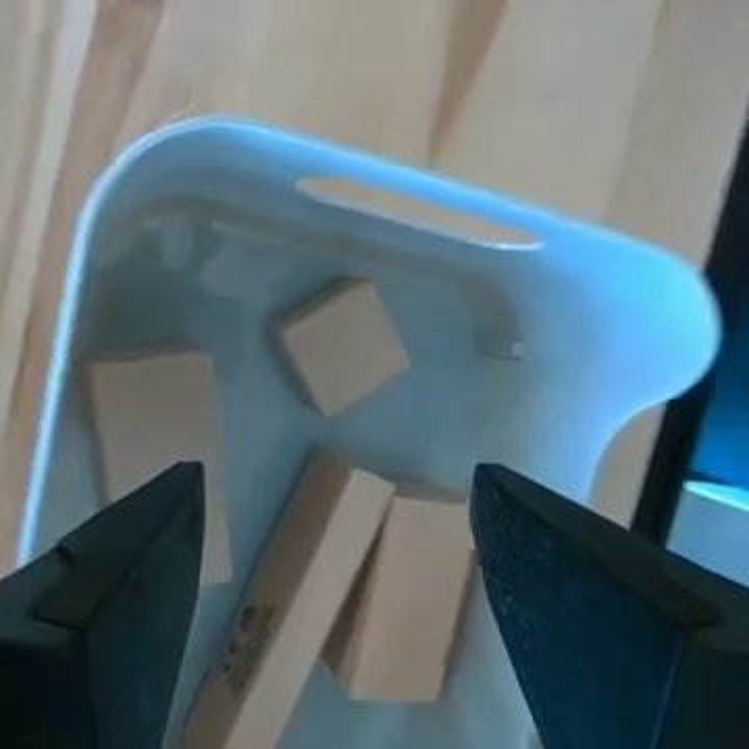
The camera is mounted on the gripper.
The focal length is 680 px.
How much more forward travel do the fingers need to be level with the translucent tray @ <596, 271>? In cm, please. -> Approx. 5.6 cm.
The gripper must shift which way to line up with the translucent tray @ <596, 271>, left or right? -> The answer is right.
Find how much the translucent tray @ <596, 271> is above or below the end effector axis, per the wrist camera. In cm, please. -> Just 2.7 cm up.
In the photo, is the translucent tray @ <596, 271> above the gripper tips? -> Yes.
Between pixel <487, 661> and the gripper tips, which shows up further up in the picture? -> In the picture, the gripper tips appear further up.
